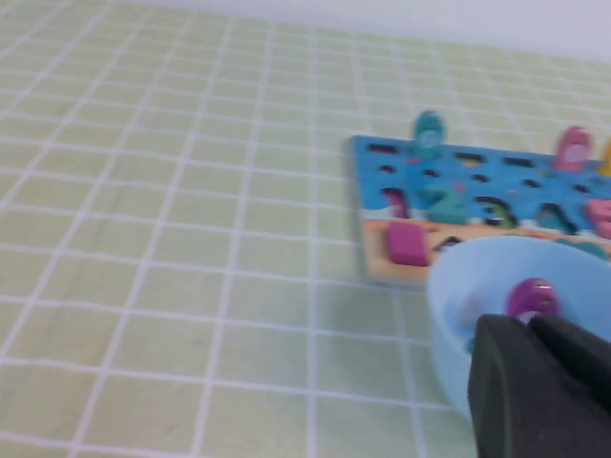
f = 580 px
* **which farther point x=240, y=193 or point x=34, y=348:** Point x=240, y=193.
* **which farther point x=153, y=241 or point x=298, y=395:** Point x=153, y=241.
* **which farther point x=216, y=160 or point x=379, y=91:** Point x=379, y=91.
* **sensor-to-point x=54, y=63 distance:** 53.0 cm.
